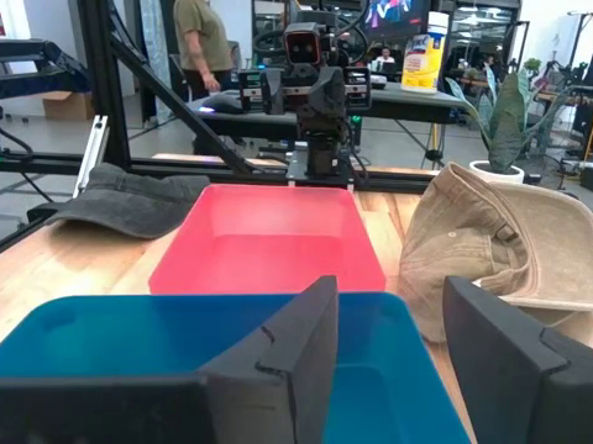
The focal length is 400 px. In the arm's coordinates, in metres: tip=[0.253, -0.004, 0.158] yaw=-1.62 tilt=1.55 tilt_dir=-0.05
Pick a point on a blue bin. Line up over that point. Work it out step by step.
Blue bin: at (89, 334)
Where the gripper would land: below the image
Offset right in the image ≈ -0.192 m
Offset up in the image ≈ 0.145 m
Image right, in the arm's axes = (cos(yaw), sin(yaw)) = (cos(-1.62), sin(-1.62)) = (-0.049, -0.999)
Image up, in the arm's axes = (-sin(yaw), cos(yaw)) = (0.999, -0.049)
Move = offset right · image right + offset up · image up = -0.192 · (-0.049, -0.999) + 0.145 · (0.999, -0.049) = (0.154, 0.185) m
New position = tip + move = (0.253, -0.004) + (0.154, 0.185) = (0.407, 0.181) m
Distance to move = √(0.154² + 0.185²) = 0.241 m
Lined up to begin with (within 0.02 m)? 0.241 ≥ 0.02, so no
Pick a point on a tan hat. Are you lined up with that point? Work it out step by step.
Tan hat: at (505, 234)
Where the gripper would land: below the image
Offset right in the image ≈ 0.165 m
Offset up in the image ≈ 0.309 m
Image right, in the arm's axes = (cos(yaw), sin(yaw)) = (cos(-1.62), sin(-1.62)) = (-0.049, -0.999)
Image up, in the arm's axes = (-sin(yaw), cos(yaw)) = (0.999, -0.049)
Move = offset right · image right + offset up · image up = 0.165 · (-0.049, -0.999) + 0.309 · (0.999, -0.049) = (0.301, -0.180) m
New position = tip + move = (0.253, -0.004) + (0.301, -0.180) = (0.554, -0.184) m
Distance to move = √(0.301² + (-0.180)²) = 0.351 m
Lined up (within 0.02 m)? 0.351 ≥ 0.02, so no
